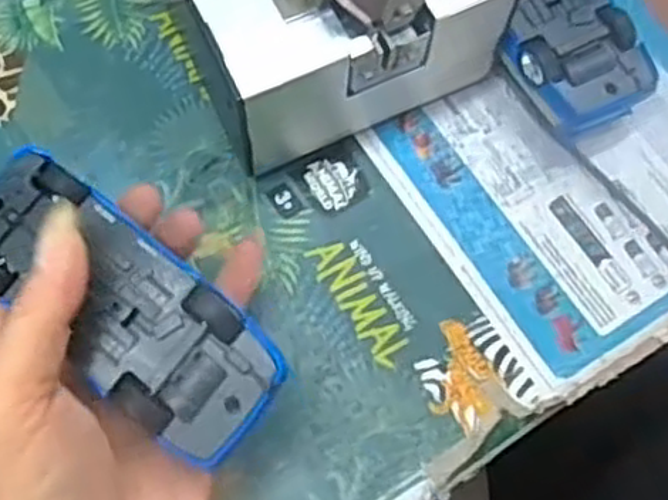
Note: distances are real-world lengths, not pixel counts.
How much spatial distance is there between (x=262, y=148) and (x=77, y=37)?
0.113 m

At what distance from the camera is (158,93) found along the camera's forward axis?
41.7cm

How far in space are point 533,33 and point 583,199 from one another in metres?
0.078

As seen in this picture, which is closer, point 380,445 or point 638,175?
point 380,445

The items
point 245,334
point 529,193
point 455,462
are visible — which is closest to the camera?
point 245,334

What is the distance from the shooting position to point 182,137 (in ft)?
1.341

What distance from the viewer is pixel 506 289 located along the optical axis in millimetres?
395

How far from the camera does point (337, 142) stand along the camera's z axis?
412 mm

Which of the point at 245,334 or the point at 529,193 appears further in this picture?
the point at 529,193

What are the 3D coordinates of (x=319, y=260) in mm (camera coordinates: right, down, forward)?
(-7, 3, 393)

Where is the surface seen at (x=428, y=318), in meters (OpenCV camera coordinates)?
(0.039, 0.027, 0.389)

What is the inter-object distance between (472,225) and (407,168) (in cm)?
3.9

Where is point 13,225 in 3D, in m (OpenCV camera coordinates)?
(-0.117, -0.009, 0.318)

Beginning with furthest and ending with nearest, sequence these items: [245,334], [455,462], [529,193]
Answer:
1. [529,193]
2. [455,462]
3. [245,334]

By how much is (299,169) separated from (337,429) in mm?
115

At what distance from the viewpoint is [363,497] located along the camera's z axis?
36.6 centimetres

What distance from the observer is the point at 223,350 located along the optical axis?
0.308 meters

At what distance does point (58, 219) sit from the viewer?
11.38 inches

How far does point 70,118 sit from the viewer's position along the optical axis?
410 millimetres

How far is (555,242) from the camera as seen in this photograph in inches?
15.77

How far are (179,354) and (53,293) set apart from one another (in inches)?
1.96

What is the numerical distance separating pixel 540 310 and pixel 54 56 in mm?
257

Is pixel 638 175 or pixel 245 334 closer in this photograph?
pixel 245 334
